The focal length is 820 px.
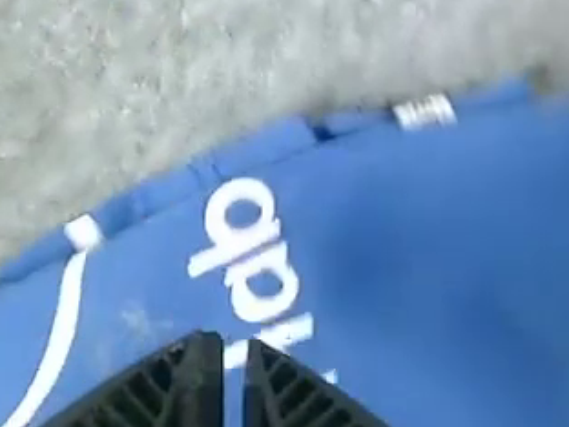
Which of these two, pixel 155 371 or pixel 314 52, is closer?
pixel 155 371

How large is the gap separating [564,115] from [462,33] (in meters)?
0.028

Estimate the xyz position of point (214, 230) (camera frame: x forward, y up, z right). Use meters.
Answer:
(0.174, -0.004, -0.015)

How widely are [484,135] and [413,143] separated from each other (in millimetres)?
15

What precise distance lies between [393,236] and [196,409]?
0.071 meters

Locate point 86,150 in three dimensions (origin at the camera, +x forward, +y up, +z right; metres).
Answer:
(0.172, 0.013, -0.042)

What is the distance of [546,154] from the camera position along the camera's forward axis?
0.578ft

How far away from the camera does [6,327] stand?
0.171m

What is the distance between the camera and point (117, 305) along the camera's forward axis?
0.173 m

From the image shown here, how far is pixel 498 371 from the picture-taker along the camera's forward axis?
182 millimetres

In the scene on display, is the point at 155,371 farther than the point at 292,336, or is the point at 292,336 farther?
the point at 292,336

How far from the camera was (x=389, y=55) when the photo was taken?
6.89 inches

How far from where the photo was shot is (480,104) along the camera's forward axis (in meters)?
0.177

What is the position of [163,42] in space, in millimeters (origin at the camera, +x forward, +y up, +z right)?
(171, 35, -25)

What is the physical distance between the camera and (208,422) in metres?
0.122

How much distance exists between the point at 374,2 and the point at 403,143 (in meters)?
0.030

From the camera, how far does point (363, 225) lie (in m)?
0.175

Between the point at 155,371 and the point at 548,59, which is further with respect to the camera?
the point at 548,59

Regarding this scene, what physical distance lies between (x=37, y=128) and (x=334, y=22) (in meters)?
0.066

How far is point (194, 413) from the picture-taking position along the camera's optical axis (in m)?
0.119
